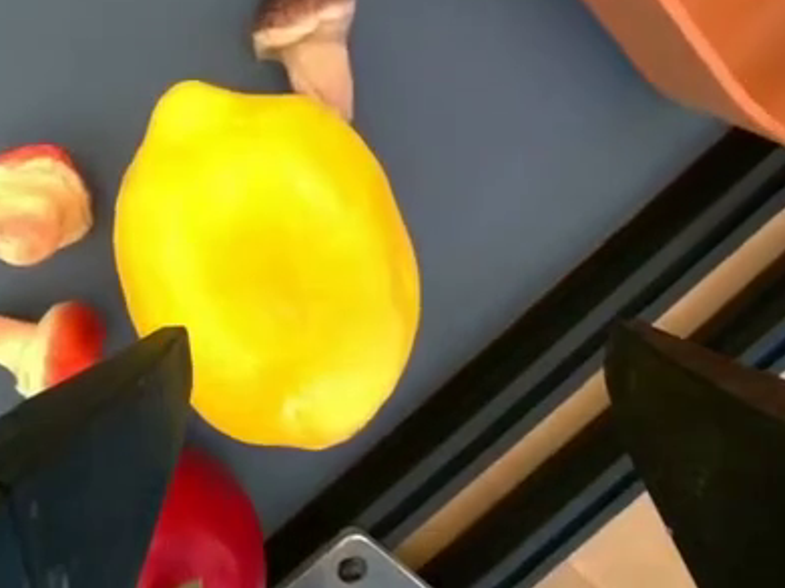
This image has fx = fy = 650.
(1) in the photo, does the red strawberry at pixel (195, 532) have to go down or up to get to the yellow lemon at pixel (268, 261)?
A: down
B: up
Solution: B
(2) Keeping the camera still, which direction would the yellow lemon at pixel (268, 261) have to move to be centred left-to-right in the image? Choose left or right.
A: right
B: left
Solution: A
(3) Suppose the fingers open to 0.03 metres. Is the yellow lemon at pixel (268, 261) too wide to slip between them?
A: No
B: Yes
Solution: B
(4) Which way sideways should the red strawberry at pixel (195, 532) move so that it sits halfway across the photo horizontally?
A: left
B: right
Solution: B
